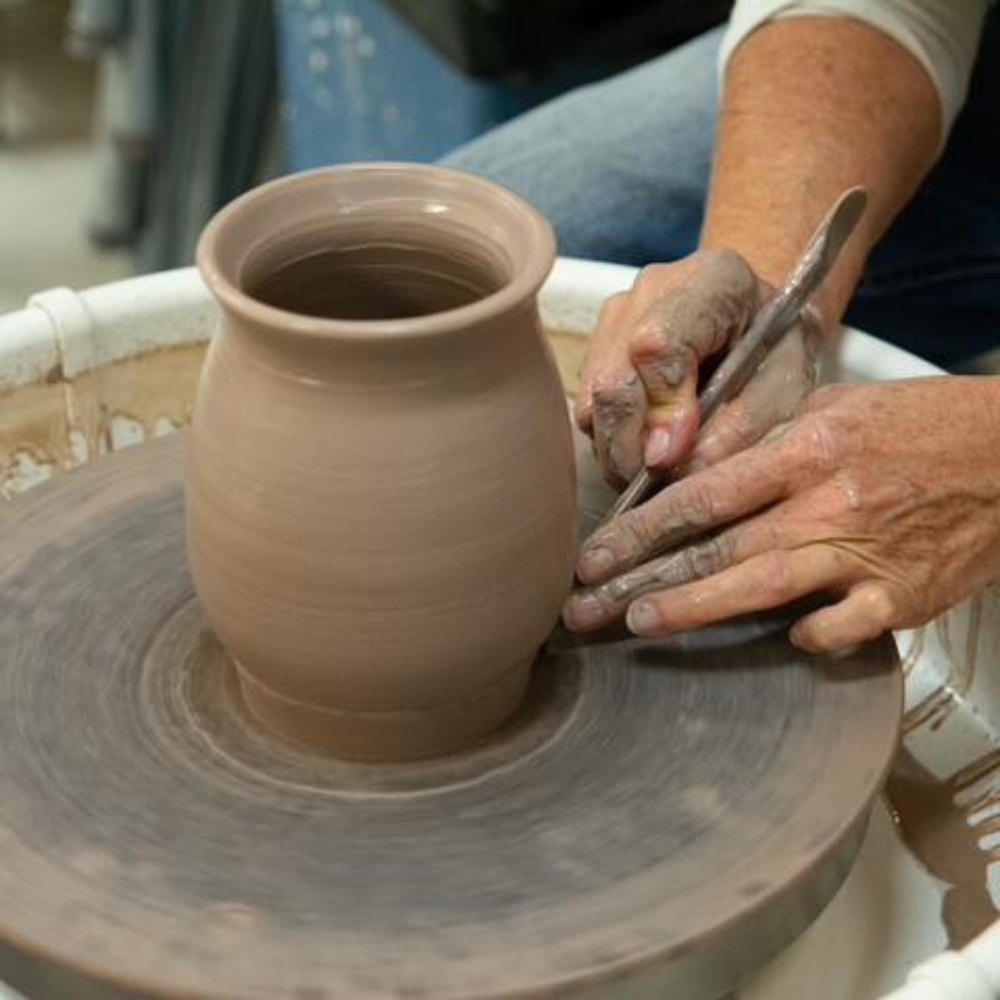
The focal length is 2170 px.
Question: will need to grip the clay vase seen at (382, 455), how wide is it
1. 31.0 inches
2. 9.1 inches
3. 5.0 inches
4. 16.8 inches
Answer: 3

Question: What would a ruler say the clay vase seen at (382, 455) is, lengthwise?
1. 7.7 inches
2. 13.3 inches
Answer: 1

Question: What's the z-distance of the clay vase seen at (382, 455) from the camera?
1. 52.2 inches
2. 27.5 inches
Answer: 2

